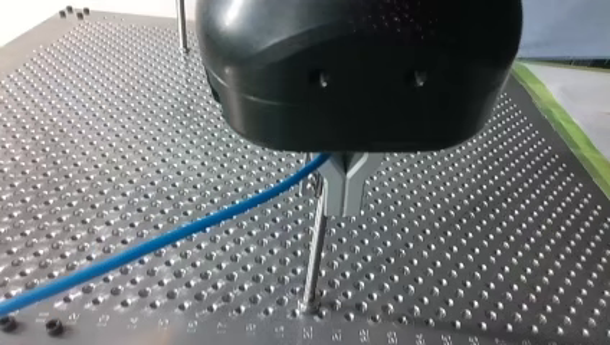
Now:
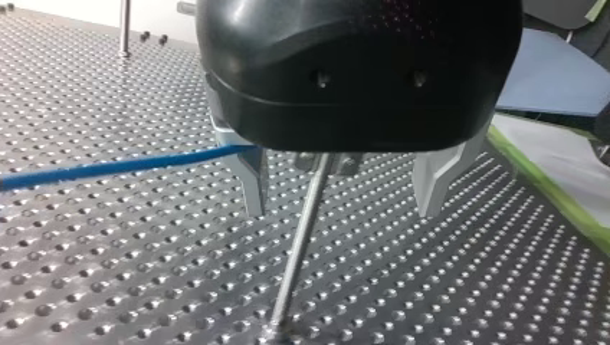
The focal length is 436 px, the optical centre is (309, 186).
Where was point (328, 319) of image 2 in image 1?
[350, 294]
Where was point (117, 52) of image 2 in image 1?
[178, 49]
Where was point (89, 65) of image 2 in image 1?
[156, 66]
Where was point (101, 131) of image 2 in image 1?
[171, 135]
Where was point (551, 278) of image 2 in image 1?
[562, 250]
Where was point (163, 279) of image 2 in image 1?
[224, 264]
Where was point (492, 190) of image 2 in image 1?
[524, 161]
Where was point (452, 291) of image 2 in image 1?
[462, 266]
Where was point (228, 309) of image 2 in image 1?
[272, 288]
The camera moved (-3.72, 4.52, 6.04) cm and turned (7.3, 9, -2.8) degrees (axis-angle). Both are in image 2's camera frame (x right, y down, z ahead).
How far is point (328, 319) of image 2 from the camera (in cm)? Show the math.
Same point in image 1: (350, 294)
Lens distortion: small
Corrected for the turn = (350, 294) rotated by (-7.3, -9, 2.8) degrees = (275, 355)
Disparity in x = 275 - 328 = -53 px
Pixels from centre = 275 - 309 = -34 px
Depth = (focal length * move right - pixels from centre * move ahead) / disparity = (436 * (-3.72) - (-34) * 6.04) / (-53) = (-1621.92 - (-205.36)) / (-53) = -1416.56 / (-53) = 26.7 cm
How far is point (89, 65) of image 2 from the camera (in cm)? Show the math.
Same point in image 1: (156, 66)
Lens distortion: small
Corrected for the turn = (156, 66) rotated by (-7.3, -9, 2.8) degrees = (85, 109)
Disparity in y = 109 - 65 = 44 px
Pixels from centre = 109 - 186 = -77 px
Depth = (focal length * move down - pixels from centre * move ahead) / disparity = (436 * 4.52 - (-77) * 6.04) / 44 = (1970.72 - (-465.08)) / 44 = 2435.8 / 44 = 55.4 cm
